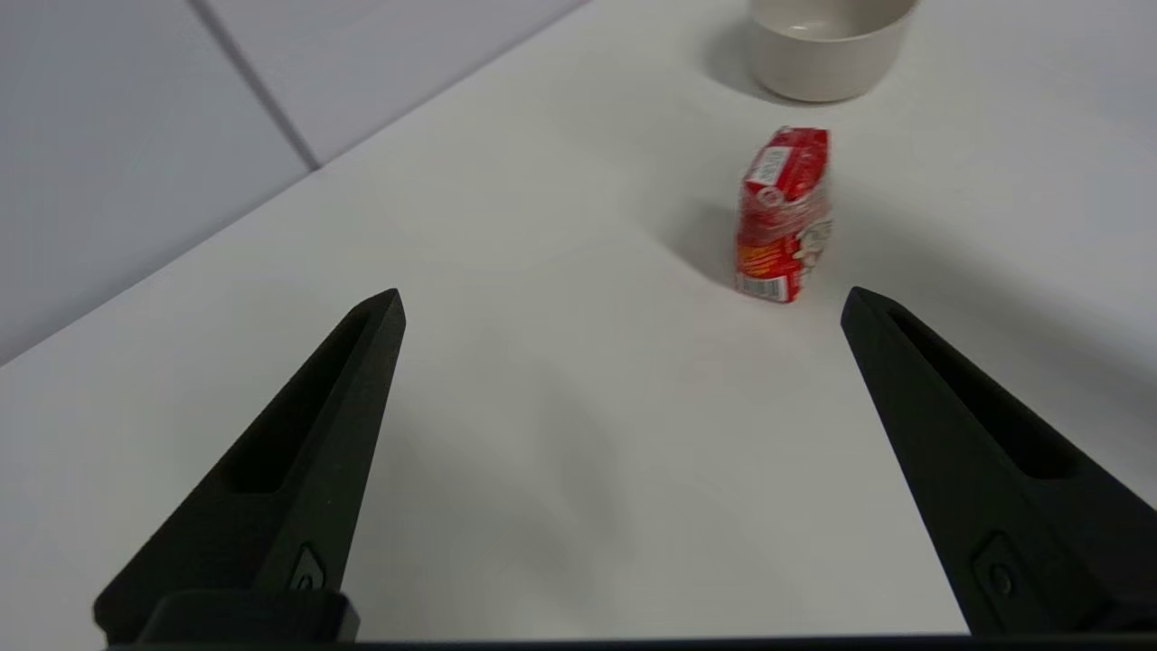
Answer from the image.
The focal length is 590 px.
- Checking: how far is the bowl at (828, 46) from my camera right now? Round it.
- 38 centimetres from the camera.
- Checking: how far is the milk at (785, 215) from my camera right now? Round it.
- 29 centimetres from the camera.
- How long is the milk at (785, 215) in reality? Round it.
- 9 centimetres.
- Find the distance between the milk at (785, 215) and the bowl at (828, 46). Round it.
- It comes to 17 centimetres.
